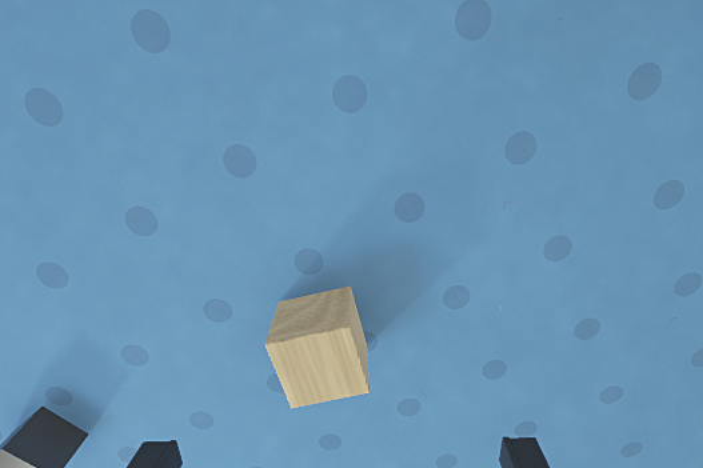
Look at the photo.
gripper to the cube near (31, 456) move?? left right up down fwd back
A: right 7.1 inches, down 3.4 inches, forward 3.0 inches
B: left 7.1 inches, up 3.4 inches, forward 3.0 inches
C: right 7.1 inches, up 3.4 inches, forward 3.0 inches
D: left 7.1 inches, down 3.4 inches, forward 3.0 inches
D
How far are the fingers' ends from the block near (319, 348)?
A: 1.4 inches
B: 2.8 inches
B
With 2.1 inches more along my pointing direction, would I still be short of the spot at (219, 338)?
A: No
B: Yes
B
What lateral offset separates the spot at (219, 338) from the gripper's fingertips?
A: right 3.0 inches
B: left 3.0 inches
B
